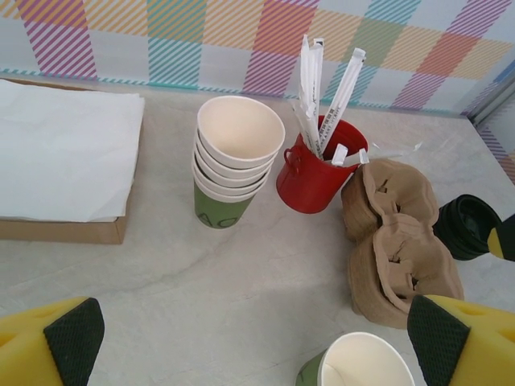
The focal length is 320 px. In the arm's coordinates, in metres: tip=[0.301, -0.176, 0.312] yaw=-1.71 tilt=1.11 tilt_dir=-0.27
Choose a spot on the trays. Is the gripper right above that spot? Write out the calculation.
Trays: pixel (394, 242)
Where the gripper would land: below the image
Gap right in the image ≈ 0.228 m
Gap up in the image ≈ 0.152 m
Image right, in the arm's axes = (cos(yaw), sin(yaw)) = (cos(-1.71), sin(-1.71)) = (-0.139, -0.990)
Image up, in the arm's axes = (-sin(yaw), cos(yaw)) = (0.990, -0.139)
Move = gap right × image right + gap up × image up = 0.228 × (-0.139, -0.990) + 0.152 × (0.990, -0.139) = (0.119, -0.247) m
Goal = tip + move = (0.301, -0.176) + (0.119, -0.247) = (0.420, -0.423) m
Length of the move = √(0.119² + (-0.247)²) = 0.274 m
Lined up (within 0.02 m)? 0.274 ≥ 0.02, so no
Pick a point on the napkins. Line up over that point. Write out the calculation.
Napkins: pixel (65, 153)
Where the gripper would land: below the image
Gap right in the image ≈ -0.171 m
Gap up in the image ≈ 0.233 m
Image right, in the arm's axes = (cos(yaw), sin(yaw)) = (cos(-1.71), sin(-1.71)) = (-0.139, -0.990)
Image up, in the arm's axes = (-sin(yaw), cos(yaw)) = (0.990, -0.139)
Move = gap right × image right + gap up × image up = -0.171 × (-0.139, -0.990) + 0.233 × (0.990, -0.139) = (0.254, 0.137) m
Goal = tip + move = (0.301, -0.176) + (0.254, 0.137) = (0.555, -0.039) m
Length of the move = √(0.254² + 0.137²) = 0.289 m
Lined up to begin with (within 0.02 m)? 0.289 ≥ 0.02, so no
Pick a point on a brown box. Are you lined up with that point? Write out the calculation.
Brown box: pixel (56, 229)
Where the gripper would land: below the image
Gap right in the image ≈ -0.157 m
Gap up in the image ≈ 0.147 m
Image right, in the arm's axes = (cos(yaw), sin(yaw)) = (cos(-1.71), sin(-1.71)) = (-0.139, -0.990)
Image up, in the arm's axes = (-sin(yaw), cos(yaw)) = (0.990, -0.139)
Move = gap right × image right + gap up × image up = -0.157 × (-0.139, -0.990) + 0.147 × (0.990, -0.139) = (0.167, 0.135) m
Goal = tip + move = (0.301, -0.176) + (0.167, 0.135) = (0.468, -0.041) m
Length of the move = √(0.167² + 0.135²) = 0.215 m
Lined up (within 0.02 m)? 0.215 ≥ 0.02, so no
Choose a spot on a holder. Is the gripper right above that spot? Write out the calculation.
Holder: pixel (314, 178)
Where the gripper would land: below the image
Gap right in the image ≈ 0.135 m
Gap up in the image ≈ 0.237 m
Image right, in the arm's axes = (cos(yaw), sin(yaw)) = (cos(-1.71), sin(-1.71)) = (-0.139, -0.990)
Image up, in the arm's axes = (-sin(yaw), cos(yaw)) = (0.990, -0.139)
Move = gap right × image right + gap up × image up = 0.135 × (-0.139, -0.990) + 0.237 × (0.990, -0.139) = (0.216, -0.167) m
Goal = tip + move = (0.301, -0.176) + (0.216, -0.167) = (0.517, -0.343) m
Length of the move = √(0.216² + (-0.167)²) = 0.273 m
Lined up (within 0.02 m)? 0.273 ≥ 0.02, so no
